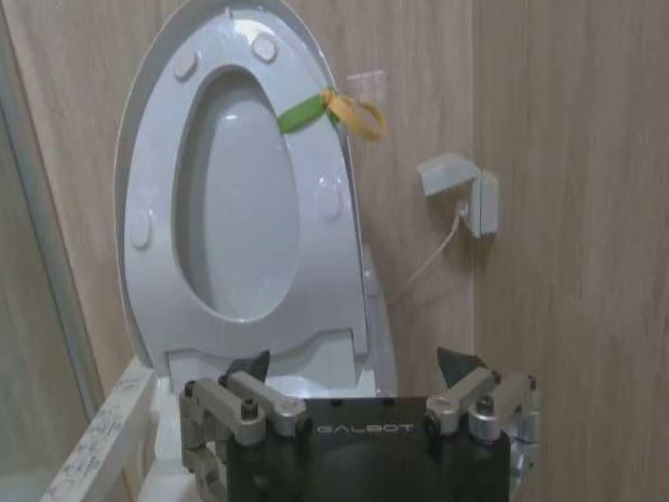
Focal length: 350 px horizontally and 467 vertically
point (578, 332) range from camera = 50.2 centimeters
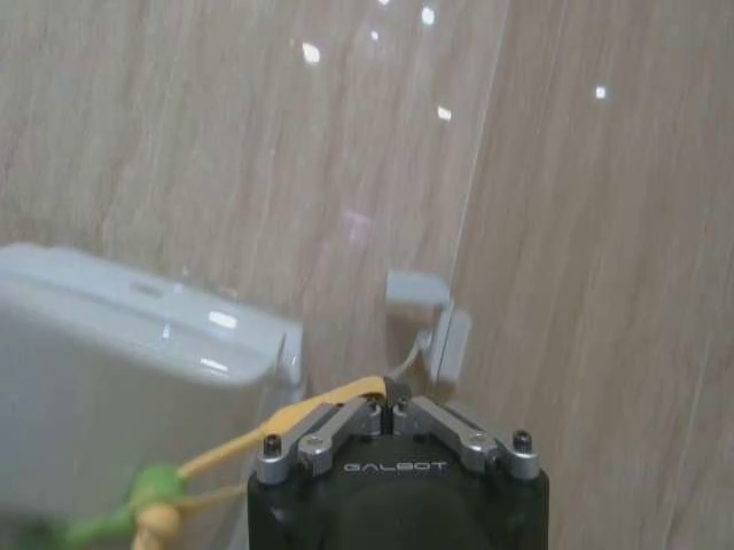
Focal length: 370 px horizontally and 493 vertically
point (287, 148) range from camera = 74.6 centimeters
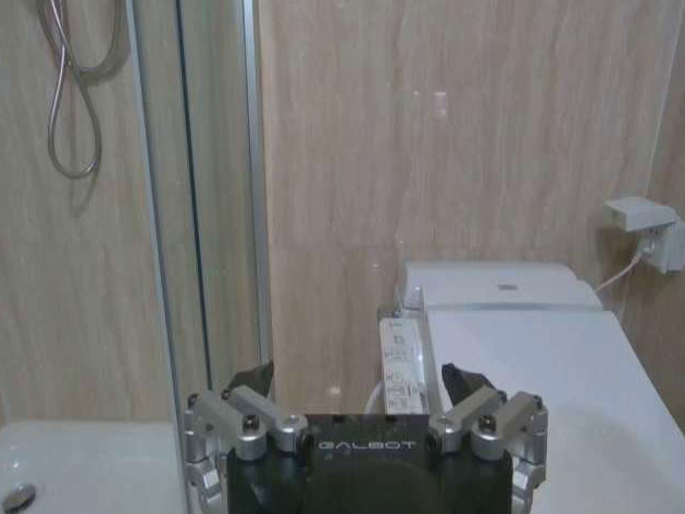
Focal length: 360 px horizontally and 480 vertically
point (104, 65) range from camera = 98.0 centimeters
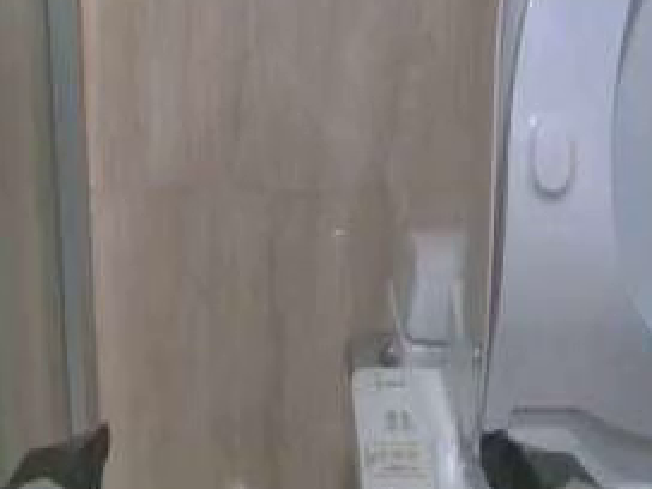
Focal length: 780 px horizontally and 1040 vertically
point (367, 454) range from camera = 69.5 centimeters
